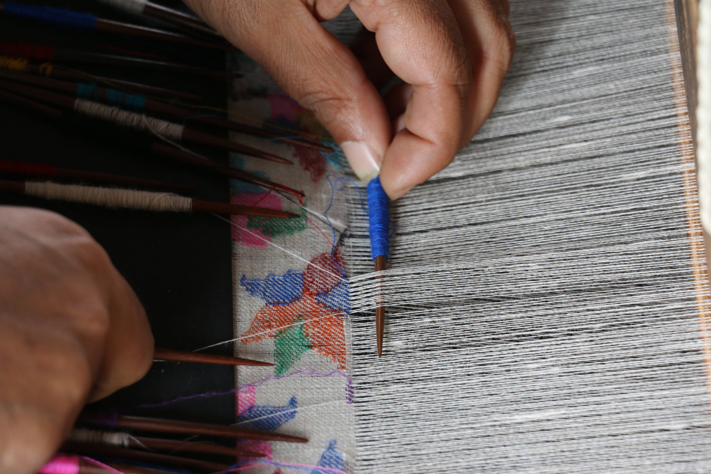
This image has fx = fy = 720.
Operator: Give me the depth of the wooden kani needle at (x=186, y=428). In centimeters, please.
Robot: 24.6
